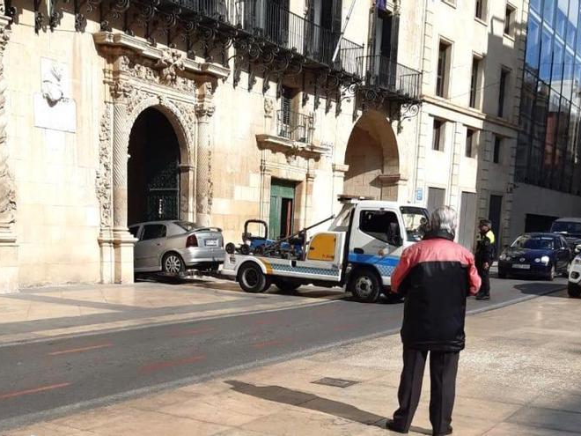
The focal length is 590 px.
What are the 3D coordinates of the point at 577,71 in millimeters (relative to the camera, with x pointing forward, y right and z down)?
(43854, 20465, -10460)

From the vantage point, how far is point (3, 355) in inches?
271

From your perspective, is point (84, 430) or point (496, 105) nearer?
point (84, 430)

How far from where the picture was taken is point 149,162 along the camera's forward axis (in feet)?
58.4

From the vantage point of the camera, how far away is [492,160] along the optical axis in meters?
33.7

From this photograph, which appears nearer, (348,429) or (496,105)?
(348,429)

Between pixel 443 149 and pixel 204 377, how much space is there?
84.3 ft

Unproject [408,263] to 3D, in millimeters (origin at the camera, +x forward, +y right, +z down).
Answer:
(4444, 864, 338)

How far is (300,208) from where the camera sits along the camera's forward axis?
871 inches

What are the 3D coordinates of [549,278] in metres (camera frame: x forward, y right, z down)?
(20.06, 8.49, 2.00)

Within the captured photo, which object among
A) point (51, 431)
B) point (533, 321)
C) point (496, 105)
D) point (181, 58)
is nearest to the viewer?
point (51, 431)

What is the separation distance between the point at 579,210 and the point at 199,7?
4106 cm

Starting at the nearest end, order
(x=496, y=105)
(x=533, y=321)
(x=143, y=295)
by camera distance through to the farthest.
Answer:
(x=533, y=321), (x=143, y=295), (x=496, y=105)

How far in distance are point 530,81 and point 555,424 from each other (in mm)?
35270

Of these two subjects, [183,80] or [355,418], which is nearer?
[355,418]

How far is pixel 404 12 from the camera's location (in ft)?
86.3

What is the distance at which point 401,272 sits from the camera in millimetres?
4477

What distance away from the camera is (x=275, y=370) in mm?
6458

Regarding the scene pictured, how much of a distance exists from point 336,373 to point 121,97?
10365 mm

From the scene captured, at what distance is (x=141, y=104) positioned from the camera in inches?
595

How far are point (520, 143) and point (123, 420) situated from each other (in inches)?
1405

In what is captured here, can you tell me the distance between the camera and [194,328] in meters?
9.23

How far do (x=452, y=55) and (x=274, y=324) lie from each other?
913 inches
